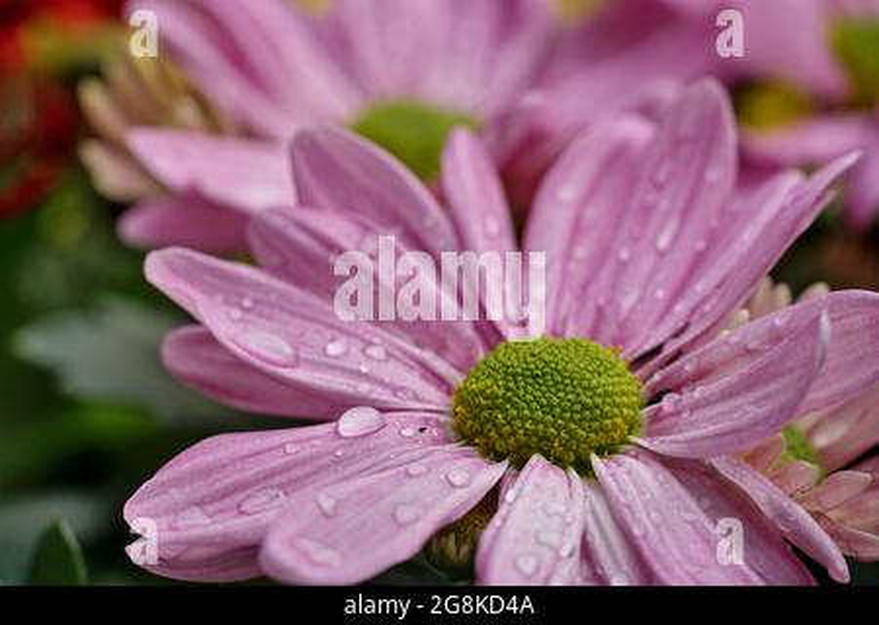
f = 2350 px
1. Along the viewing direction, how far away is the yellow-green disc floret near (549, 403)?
20.0 cm.
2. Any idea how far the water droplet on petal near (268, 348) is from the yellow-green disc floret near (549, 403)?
2.5 cm.
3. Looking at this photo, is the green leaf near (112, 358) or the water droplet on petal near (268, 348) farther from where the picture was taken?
The green leaf.
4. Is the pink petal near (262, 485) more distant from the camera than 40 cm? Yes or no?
No.
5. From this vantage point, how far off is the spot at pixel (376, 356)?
20.7 cm.
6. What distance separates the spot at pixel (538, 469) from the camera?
19.2 cm.
